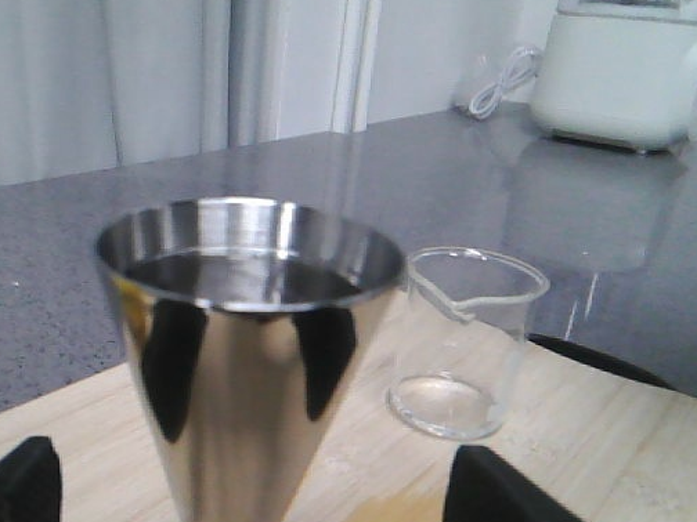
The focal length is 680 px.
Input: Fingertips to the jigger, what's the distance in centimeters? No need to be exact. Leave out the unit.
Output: 3
